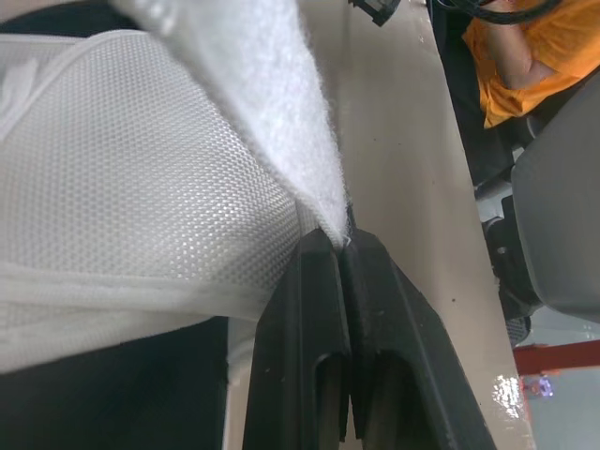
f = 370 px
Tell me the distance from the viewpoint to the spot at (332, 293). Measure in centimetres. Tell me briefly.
In this image, the depth of the spot at (332, 293) is roughly 6.5cm.
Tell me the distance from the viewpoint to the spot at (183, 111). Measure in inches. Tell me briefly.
The estimated depth of the spot at (183, 111) from the camera is 4.4in.
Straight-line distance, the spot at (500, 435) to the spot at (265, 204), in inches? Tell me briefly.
The real-world distance between the spot at (500, 435) and the spot at (265, 204) is approximately 7.0in.
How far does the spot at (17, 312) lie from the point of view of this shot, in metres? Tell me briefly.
From the viewpoint of this photo, the spot at (17, 312) is 0.077m away.
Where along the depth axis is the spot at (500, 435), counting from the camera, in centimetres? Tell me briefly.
The spot at (500, 435) sits 18.7cm from the camera.
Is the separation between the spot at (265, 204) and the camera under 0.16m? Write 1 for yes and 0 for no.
1
